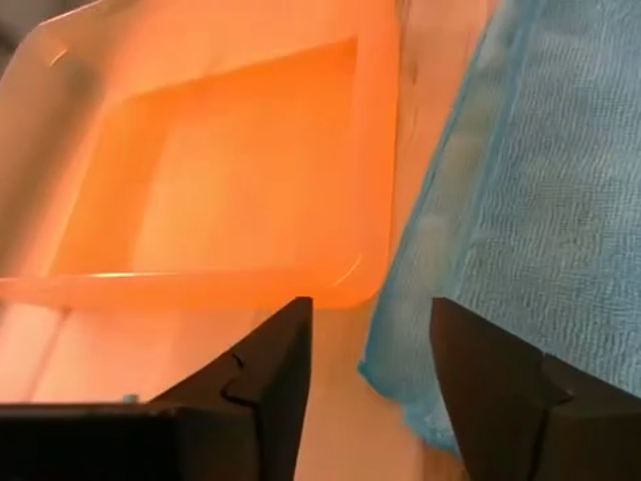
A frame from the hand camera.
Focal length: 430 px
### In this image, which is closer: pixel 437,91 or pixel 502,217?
Pixel 502,217

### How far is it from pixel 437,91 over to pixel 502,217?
3.2 inches

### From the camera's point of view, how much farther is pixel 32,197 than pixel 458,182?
4.6 inches

